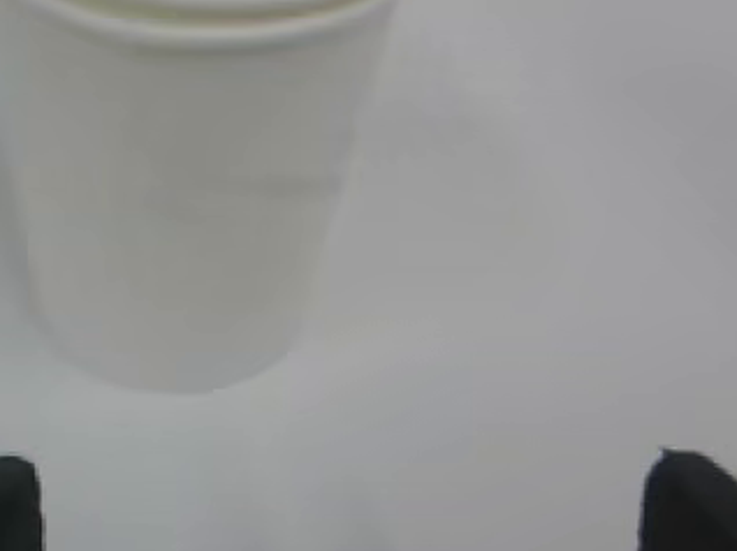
spatial distance point (708, 410) to the cup at pixel (181, 70):
12.7 centimeters
depth reading for point (89, 190):
17.4 centimeters
point (550, 276) camera distance:
24.7 centimeters
